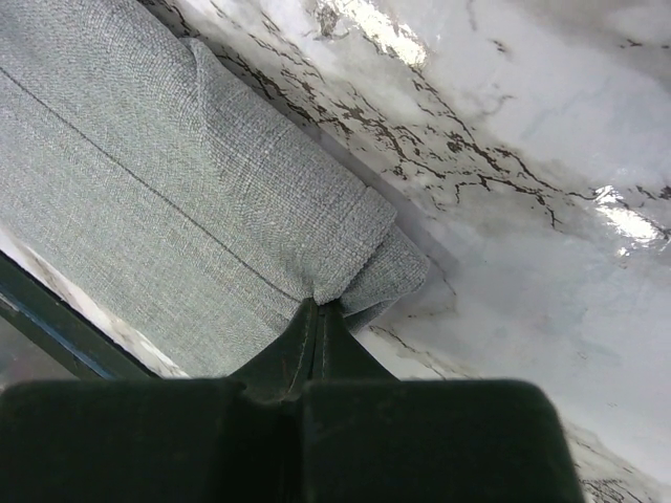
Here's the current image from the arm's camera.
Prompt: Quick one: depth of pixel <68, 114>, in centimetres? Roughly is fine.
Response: 15 centimetres

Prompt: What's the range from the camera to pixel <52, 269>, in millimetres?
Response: 269 millimetres

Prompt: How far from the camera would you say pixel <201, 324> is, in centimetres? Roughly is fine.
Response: 19 centimetres

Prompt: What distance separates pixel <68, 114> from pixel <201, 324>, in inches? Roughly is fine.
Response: 4 inches

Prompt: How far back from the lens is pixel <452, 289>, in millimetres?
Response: 125 millimetres

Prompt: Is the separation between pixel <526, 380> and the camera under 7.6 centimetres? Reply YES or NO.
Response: NO

